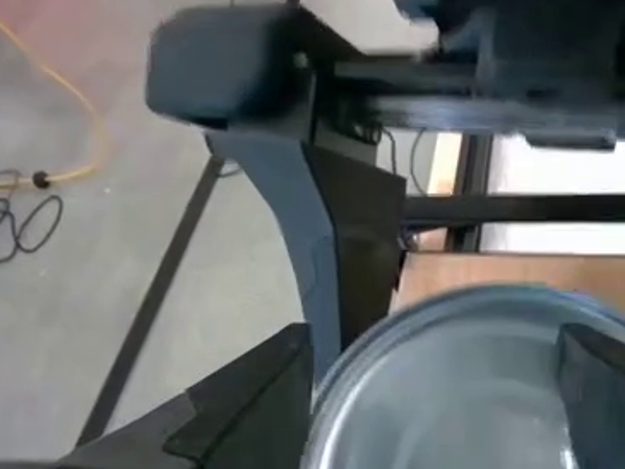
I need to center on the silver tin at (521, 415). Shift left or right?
right

